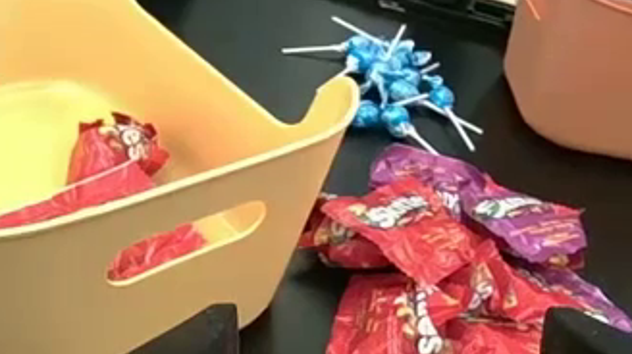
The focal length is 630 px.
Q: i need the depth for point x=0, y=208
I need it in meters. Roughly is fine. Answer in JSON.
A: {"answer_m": 0.33}
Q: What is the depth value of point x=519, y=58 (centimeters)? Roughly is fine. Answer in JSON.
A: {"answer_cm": 52}
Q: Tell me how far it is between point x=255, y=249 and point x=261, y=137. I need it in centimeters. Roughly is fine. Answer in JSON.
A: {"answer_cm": 8}
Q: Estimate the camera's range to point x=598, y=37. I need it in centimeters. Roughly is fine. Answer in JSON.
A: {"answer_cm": 44}
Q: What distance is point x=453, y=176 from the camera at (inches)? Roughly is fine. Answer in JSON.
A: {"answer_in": 16}
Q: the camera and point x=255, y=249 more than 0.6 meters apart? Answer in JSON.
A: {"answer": false}
